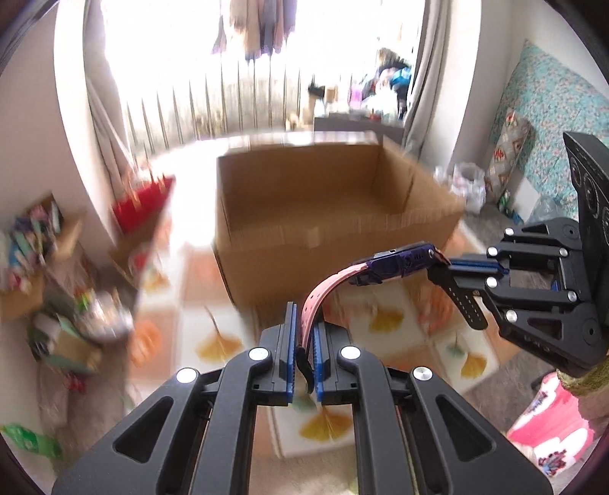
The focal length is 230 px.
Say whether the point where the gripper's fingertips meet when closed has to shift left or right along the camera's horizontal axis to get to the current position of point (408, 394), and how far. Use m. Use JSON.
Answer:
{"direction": "right", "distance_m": 0.037}

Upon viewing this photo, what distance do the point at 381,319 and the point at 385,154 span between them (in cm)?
25.9

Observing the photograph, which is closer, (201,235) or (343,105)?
(201,235)

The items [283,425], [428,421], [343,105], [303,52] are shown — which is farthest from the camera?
[303,52]

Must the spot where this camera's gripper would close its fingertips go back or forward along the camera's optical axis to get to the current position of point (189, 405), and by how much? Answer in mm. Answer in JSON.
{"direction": "back", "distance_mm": 75}

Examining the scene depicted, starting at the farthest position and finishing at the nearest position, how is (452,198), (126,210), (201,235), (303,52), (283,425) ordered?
1. (303,52)
2. (126,210)
3. (201,235)
4. (452,198)
5. (283,425)

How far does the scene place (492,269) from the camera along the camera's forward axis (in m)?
0.12

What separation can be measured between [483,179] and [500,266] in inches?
66.21

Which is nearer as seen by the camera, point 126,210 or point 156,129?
point 126,210

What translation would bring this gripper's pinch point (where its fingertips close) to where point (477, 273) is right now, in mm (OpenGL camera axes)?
(124, 20, 0)

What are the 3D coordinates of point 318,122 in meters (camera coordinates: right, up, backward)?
(0.095, 0.719, -1.170)

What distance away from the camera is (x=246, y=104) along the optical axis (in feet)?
5.73

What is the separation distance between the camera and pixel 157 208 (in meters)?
0.91

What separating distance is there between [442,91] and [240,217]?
1638 mm

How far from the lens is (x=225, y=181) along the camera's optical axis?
313 millimetres

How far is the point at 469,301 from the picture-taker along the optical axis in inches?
5.47

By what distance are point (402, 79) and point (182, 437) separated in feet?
6.51

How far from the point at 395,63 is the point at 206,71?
1.53m

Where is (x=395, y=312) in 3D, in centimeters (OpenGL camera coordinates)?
(11.1, -7.2, -25.7)

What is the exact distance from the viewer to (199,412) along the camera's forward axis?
61mm

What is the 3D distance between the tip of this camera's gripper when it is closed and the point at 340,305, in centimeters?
14.2

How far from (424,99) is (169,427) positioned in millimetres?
1820

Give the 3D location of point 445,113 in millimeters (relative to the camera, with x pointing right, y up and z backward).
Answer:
(971, 929, -1156)

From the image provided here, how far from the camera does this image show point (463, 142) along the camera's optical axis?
117.9cm

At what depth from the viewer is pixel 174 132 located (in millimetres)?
1608

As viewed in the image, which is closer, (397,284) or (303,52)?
(397,284)

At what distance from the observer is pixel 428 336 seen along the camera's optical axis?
23.3 centimetres
